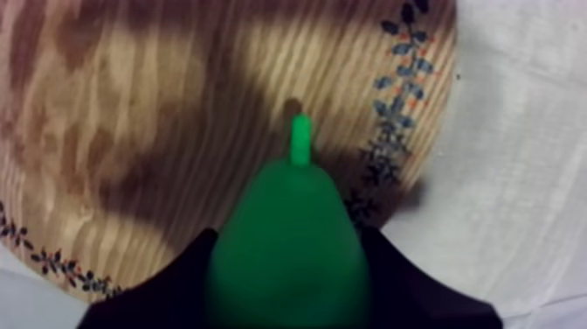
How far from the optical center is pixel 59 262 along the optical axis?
0.16 m

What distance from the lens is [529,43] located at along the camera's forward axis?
0.14 m

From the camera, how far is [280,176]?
0.12 metres

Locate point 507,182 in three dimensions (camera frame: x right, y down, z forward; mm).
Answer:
(111, 9, 161)

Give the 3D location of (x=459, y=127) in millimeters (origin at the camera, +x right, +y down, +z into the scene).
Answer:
(75, -18, 149)

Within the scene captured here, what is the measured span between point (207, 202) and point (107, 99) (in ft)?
0.22

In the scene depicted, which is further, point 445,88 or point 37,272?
point 37,272

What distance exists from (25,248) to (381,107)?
0.717 feet

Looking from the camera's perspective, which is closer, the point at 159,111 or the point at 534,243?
the point at 159,111

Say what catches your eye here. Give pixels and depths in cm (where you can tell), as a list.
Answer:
- pear (290,246)
- board (130,114): 13.6 cm

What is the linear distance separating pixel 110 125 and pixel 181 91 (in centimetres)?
3.9

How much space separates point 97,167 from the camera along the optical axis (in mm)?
144

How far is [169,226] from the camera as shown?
155 millimetres

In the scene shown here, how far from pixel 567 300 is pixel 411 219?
0.637ft

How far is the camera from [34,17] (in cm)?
11.5

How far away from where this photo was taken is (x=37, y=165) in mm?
141

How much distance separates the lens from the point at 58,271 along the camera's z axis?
0.526 ft

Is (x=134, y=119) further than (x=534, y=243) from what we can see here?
No
